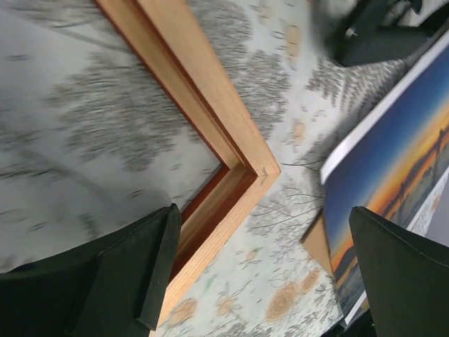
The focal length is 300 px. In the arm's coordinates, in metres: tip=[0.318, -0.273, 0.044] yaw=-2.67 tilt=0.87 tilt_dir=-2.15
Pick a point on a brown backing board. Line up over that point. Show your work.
Brown backing board: pixel (156, 24)
Going straight down, the gripper lands at: (227, 188)
Gap right in the picture ≈ -0.029 m
Gap up in the picture ≈ 0.083 m
Picture right, in the arm's axes = (cos(yaw), sin(yaw)) = (cos(-2.67), sin(-2.67)) = (-0.891, -0.454)
Picture up, in the arm's axes = (-sin(yaw), cos(yaw)) = (0.454, -0.891)
Move = gap right * picture right + gap up * picture up = -0.029 * (-0.891, -0.454) + 0.083 * (0.454, -0.891) = (0.064, -0.061) m
Target = tip + move = (0.318, -0.273) + (0.064, -0.061) = (0.382, -0.334) m
Distance to move = sqrt(0.064^2 + (-0.061)^2) = 0.088 m
Lined up to begin with (within 0.02 m)? 0.088 >= 0.02, so no
